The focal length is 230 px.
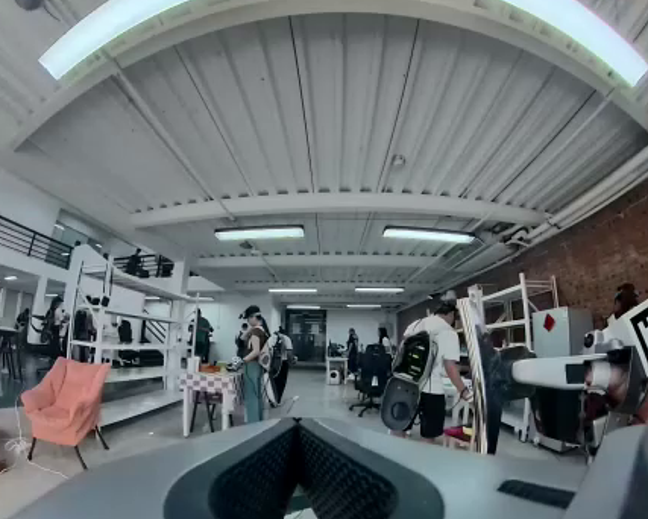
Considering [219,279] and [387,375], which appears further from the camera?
[219,279]

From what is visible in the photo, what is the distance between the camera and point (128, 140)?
1633 mm

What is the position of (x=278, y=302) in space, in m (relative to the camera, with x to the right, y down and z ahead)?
(-1.071, 1.007, 5.235)

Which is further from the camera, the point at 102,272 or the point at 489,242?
the point at 489,242

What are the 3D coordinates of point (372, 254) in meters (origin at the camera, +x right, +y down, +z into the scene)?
(0.950, -0.116, 4.522)

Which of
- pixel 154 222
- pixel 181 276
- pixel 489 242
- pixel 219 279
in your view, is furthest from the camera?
pixel 219 279

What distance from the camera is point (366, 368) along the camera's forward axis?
132.22 inches

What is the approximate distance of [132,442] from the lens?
138.2 centimetres

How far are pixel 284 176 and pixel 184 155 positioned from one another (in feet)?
3.369

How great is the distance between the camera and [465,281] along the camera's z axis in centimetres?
476.3

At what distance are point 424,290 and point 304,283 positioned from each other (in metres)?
2.818

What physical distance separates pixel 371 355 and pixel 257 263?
9.028ft

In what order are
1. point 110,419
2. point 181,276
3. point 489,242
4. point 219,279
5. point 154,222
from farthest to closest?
point 219,279 > point 181,276 > point 489,242 > point 154,222 > point 110,419

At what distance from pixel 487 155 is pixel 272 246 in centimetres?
343.9

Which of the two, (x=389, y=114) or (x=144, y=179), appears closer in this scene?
(x=389, y=114)

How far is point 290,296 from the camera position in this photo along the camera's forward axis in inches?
202.98

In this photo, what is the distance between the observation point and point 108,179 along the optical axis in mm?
2007

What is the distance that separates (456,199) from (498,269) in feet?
6.632

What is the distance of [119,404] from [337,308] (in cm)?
469.0

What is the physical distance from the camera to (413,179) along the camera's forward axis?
8.149 feet

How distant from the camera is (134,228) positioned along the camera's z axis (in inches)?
108.74

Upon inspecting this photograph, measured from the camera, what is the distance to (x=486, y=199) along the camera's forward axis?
8.757 feet

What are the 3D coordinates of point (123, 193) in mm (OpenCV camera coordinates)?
(-2471, -960, 2293)
